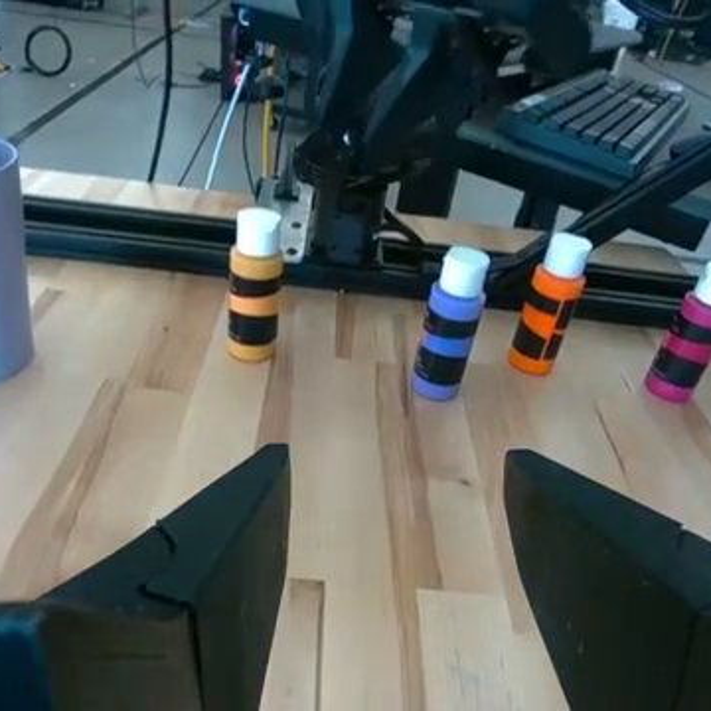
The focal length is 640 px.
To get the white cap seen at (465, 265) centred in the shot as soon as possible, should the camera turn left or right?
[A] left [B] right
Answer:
[B] right
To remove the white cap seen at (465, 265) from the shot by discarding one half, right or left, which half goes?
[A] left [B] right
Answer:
[B] right
